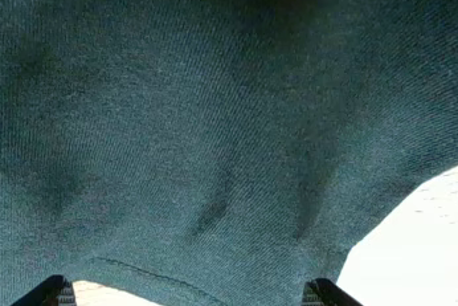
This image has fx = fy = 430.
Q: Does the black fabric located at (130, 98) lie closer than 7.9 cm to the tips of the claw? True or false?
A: True.
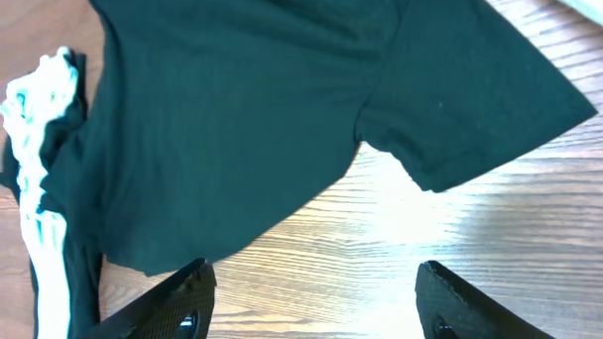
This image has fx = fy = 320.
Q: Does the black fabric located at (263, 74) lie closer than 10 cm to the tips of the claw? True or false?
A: False.
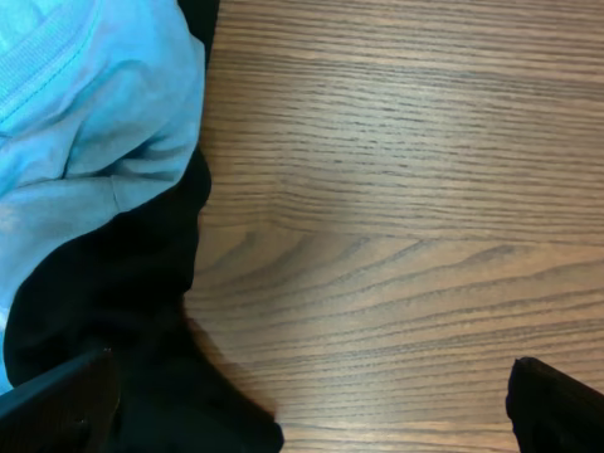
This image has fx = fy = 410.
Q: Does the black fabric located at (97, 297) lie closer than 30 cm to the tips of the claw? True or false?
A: True.
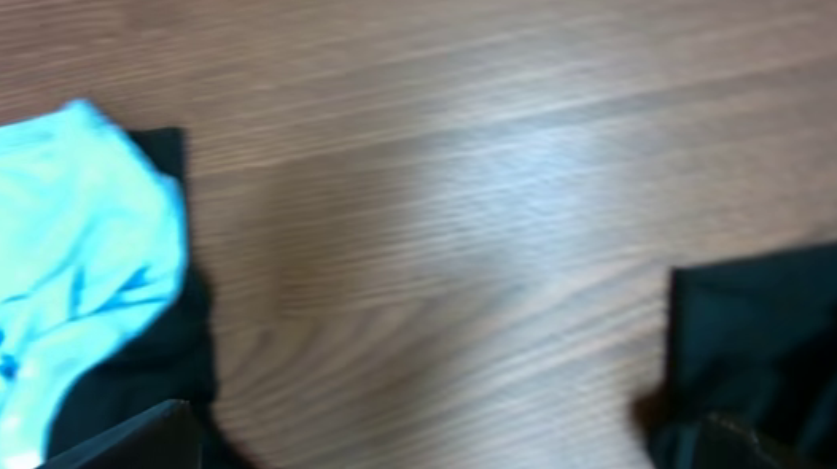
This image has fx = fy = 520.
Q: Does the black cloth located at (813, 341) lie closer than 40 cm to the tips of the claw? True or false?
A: True.
